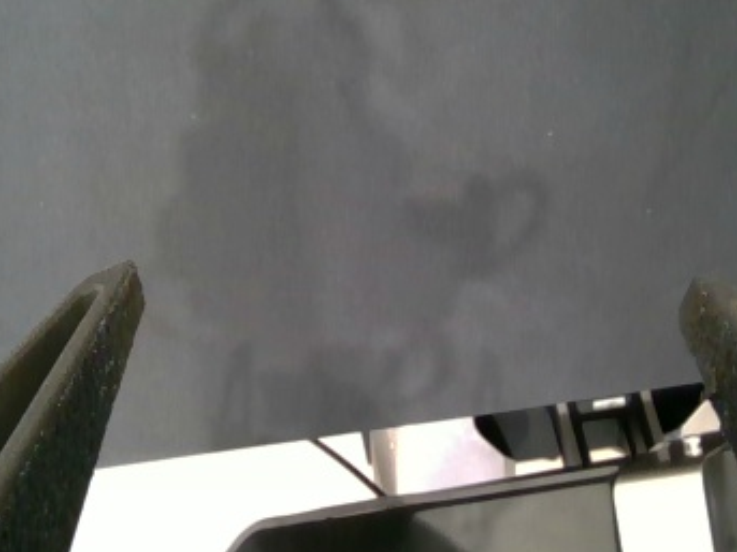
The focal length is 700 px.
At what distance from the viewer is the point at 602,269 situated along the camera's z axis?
0.974 feet

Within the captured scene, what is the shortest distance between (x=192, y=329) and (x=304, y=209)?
0.225ft

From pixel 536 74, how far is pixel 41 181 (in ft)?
0.622

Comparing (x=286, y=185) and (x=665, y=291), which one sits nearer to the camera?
(x=286, y=185)

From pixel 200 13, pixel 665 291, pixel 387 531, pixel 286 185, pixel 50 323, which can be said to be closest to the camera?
pixel 50 323

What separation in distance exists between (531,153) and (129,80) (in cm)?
15.3

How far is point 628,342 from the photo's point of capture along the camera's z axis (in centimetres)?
30.9

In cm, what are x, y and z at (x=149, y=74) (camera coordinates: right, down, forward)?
(-7.9, -7.2, 25.2)

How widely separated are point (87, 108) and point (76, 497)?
19.4cm

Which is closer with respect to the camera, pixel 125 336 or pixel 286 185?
pixel 125 336

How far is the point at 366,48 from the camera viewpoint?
10.14 inches

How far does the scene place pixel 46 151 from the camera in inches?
10.11

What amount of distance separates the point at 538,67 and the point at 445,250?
3.05 inches

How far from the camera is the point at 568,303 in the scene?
0.300 metres

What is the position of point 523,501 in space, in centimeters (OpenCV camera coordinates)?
(8.5, 12.5, 38.0)

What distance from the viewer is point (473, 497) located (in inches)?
15.03

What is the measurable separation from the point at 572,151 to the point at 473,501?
0.202 m

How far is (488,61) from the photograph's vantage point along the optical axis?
0.264 metres

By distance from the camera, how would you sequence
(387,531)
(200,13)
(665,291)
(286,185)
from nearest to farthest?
(200,13)
(286,185)
(665,291)
(387,531)

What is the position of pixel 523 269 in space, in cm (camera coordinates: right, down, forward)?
(6.4, -0.2, 29.3)

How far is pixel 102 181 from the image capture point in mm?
263

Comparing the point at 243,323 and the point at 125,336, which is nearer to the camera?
the point at 125,336

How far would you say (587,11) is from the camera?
0.262m
